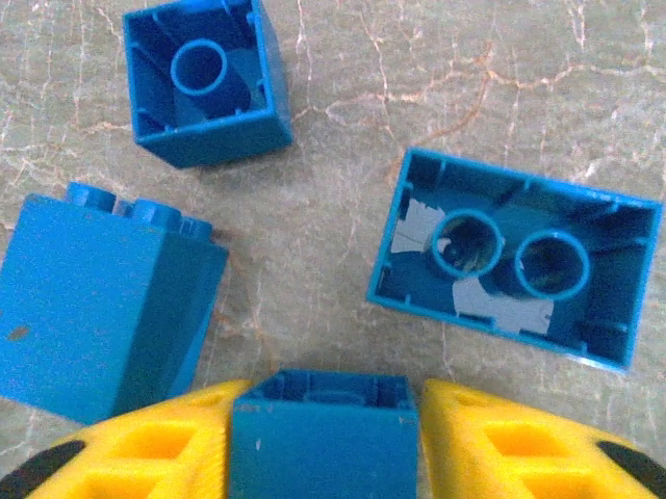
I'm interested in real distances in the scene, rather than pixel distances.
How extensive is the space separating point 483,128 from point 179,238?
0.077m

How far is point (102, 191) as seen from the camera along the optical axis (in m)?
0.084

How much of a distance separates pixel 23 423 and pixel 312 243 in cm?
9.1

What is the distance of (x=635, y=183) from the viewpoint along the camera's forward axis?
0.315 ft

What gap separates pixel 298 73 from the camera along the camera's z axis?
0.110 metres

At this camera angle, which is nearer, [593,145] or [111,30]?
[593,145]

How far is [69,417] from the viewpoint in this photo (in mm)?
73

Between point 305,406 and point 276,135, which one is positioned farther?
point 276,135

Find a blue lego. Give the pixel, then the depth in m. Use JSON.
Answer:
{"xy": [322, 442], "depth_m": 0.068}

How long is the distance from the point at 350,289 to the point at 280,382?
27 mm

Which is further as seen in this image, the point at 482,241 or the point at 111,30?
the point at 111,30

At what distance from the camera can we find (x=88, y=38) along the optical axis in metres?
0.120

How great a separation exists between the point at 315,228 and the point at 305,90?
0.124ft

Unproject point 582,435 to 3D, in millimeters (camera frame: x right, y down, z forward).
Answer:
(40, 31, 65)

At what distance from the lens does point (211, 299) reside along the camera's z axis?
10.2 cm

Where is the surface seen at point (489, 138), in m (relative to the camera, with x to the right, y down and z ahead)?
(0.038, -0.027, 0.102)

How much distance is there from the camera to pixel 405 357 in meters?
0.098

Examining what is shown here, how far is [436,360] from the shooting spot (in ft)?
0.317
